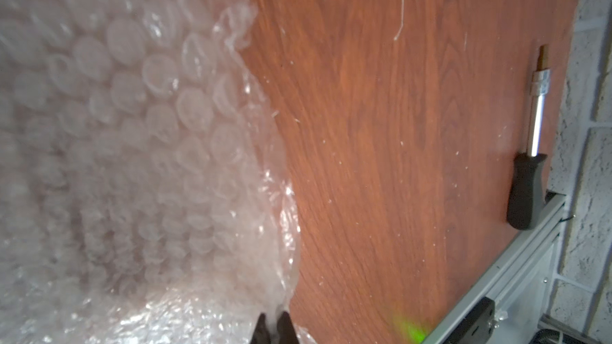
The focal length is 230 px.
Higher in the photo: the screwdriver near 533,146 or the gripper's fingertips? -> In the photo, the screwdriver near 533,146 appears higher than the gripper's fingertips.
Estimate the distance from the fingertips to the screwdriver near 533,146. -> The screwdriver near 533,146 is 12.9 in away.
